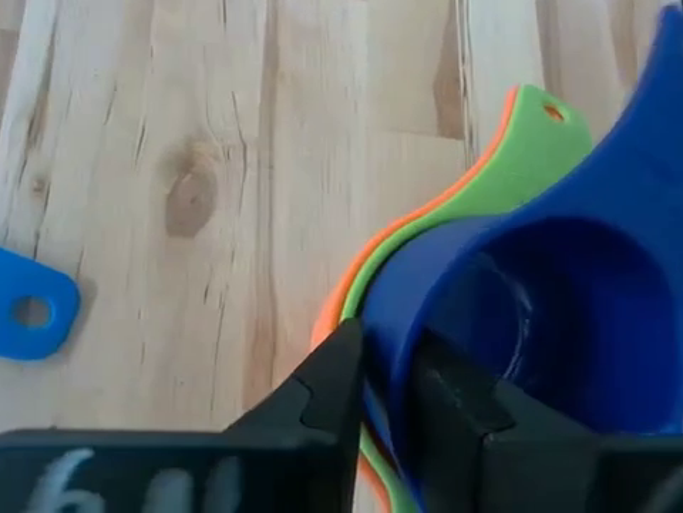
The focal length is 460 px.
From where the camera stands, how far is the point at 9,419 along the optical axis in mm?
141

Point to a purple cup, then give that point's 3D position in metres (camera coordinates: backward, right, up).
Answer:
(555, 298), at (-0.126, 0.059, -0.012)

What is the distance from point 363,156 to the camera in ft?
0.620

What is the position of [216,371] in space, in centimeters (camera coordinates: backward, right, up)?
(-15.7, -4.3, -3.9)

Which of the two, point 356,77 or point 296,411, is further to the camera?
point 356,77

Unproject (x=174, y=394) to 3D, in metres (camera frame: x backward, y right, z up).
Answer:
(-0.153, -0.056, -0.046)

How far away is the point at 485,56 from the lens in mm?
216

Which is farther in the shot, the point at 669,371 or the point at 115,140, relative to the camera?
the point at 115,140

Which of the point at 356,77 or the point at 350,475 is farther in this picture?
the point at 356,77

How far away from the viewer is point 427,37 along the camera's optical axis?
0.691 feet

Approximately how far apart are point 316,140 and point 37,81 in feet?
0.339

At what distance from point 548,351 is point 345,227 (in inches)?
3.37

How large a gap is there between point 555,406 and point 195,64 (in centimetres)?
17.3

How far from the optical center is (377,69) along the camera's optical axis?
0.201m

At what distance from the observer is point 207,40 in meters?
0.186

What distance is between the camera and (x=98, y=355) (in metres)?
0.151

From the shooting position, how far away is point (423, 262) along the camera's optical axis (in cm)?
9.9

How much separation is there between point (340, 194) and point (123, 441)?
6.05 inches
